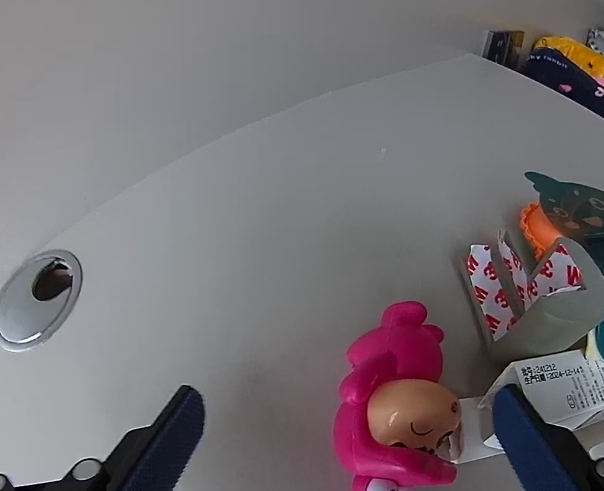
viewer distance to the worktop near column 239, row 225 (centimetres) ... 20
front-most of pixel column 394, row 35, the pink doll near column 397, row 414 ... pink doll near column 397, row 414
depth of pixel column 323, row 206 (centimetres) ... 21
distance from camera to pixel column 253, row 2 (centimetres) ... 21
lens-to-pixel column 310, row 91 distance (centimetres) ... 30
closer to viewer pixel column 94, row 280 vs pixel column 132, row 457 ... pixel column 132, row 457
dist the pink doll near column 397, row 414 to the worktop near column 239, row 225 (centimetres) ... 13
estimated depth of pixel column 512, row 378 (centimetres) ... 11
